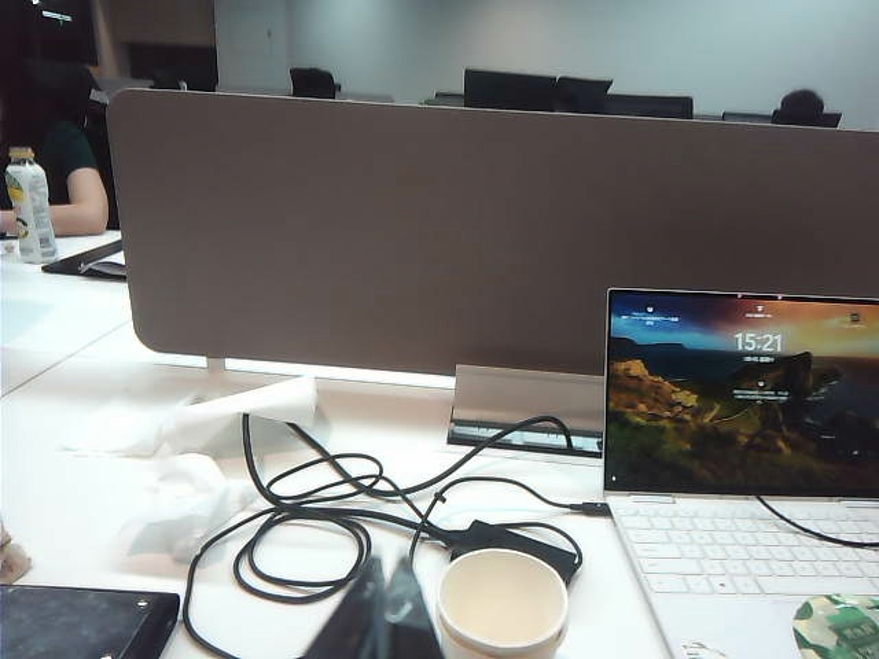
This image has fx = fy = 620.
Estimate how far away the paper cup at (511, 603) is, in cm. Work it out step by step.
Actual size ≈ 7.2 cm
Endpoints: (437, 603), (567, 603)
Size in pixels = 567 - 437 = 130 px
Depth = focal length * actual size / size in pixels = 620 * 7.2 / 130 = 34.3 cm
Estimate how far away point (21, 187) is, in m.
1.200
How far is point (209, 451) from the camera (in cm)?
61.6
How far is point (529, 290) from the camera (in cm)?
74.0
